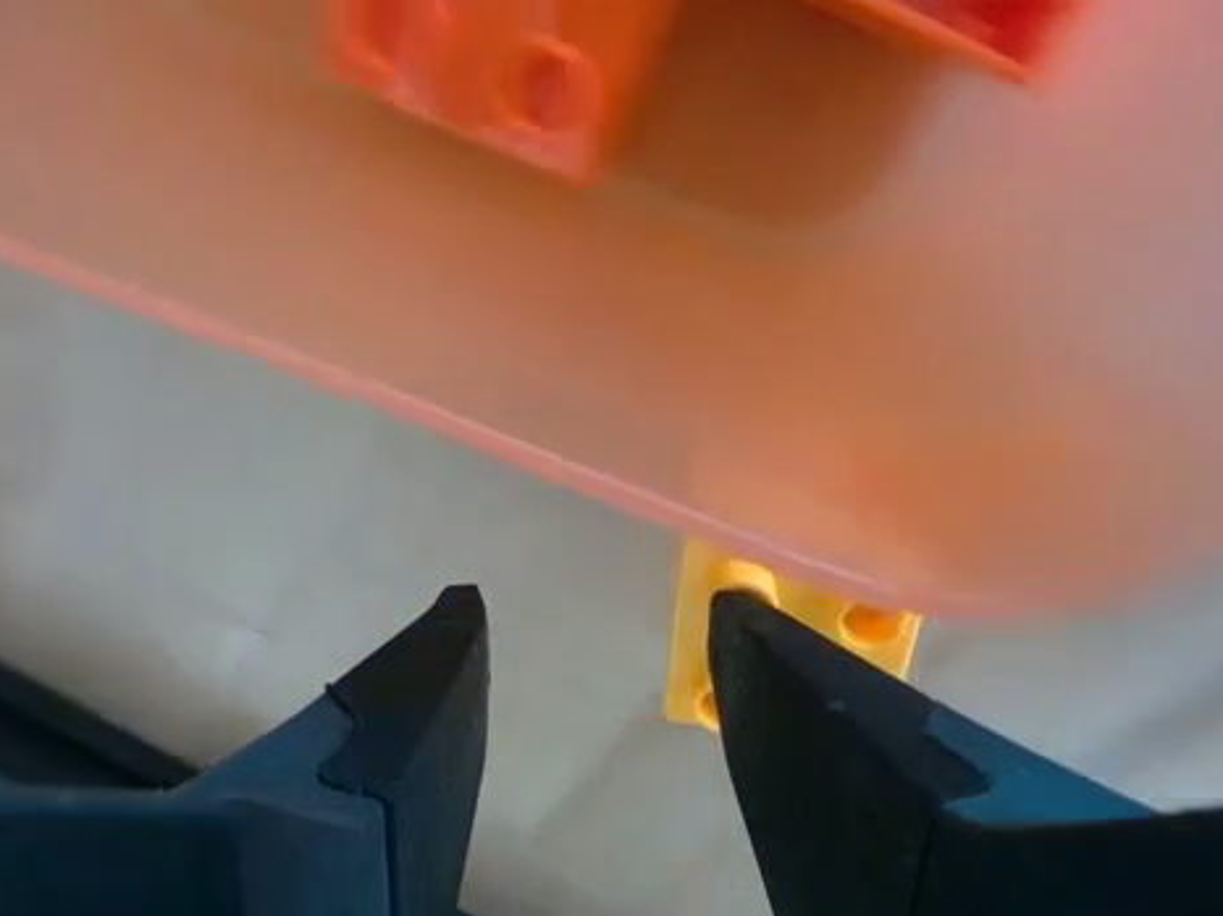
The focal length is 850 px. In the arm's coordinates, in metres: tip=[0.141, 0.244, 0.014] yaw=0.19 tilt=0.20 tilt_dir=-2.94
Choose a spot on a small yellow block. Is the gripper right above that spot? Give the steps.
Small yellow block: at (867, 628)
Spot straight below the gripper: (625, 547)
Offset right in the picture ≈ 0.037 m
Offset up in the picture ≈ -0.010 m
Picture right, in the arm's axes = (cos(yaw), sin(yaw)) = (cos(0.19), sin(0.19)) = (0.982, 0.189)
Picture up, in the arm's axes = (-sin(yaw), cos(yaw)) = (-0.189, 0.982)
Move = offset right × picture right + offset up × picture up = 0.037 × (0.982, 0.189) + (-0.010) × (-0.189, 0.982) = (0.038, -0.003) m
New position = tip + move = (0.141, 0.244) + (0.038, -0.003) = (0.179, 0.241) m
Length of the move = √(0.038² + (-0.003)²) = 0.038 m
Lined up (within 0.02 m)? 0.038 ≥ 0.02, so no
